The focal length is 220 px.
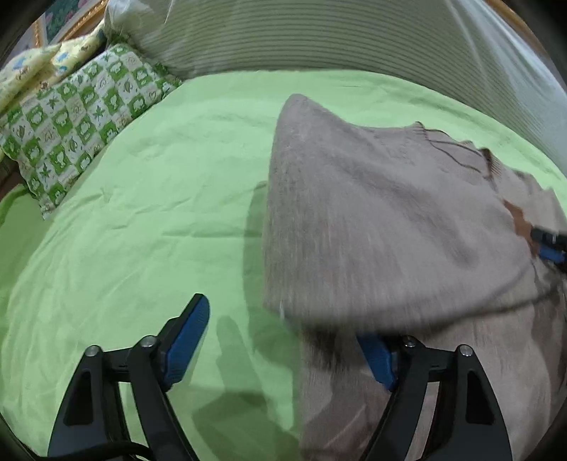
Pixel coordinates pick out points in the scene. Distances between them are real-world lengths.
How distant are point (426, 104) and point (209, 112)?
0.32 m

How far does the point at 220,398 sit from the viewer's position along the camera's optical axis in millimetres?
122

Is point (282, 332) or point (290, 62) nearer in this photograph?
point (282, 332)

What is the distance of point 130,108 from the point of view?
26.2 cm

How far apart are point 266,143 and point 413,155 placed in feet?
0.52

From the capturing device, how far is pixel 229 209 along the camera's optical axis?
0.19m

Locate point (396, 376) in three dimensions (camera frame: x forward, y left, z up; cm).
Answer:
(6.0, -4.2, -4.9)

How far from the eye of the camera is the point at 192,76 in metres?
0.29

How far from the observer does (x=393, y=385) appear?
2.28 inches

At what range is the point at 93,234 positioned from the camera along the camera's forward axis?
169 millimetres

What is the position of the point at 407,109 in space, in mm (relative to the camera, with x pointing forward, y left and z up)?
(230, -180, 184)

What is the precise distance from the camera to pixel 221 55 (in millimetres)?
289

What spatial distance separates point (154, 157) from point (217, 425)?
0.27 metres

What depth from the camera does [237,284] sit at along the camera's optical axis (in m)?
0.16

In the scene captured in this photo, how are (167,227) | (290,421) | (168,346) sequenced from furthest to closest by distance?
(167,227), (290,421), (168,346)

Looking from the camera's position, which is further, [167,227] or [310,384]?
[167,227]

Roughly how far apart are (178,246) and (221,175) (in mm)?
81
